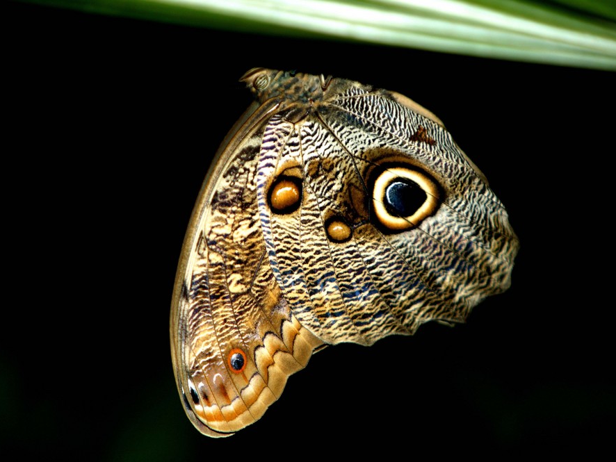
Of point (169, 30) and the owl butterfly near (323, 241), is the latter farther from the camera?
Yes
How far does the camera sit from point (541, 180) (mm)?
187 millimetres
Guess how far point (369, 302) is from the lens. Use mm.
148 millimetres
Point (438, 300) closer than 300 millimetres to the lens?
Yes
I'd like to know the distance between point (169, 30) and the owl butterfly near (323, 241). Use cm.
8.5 centimetres
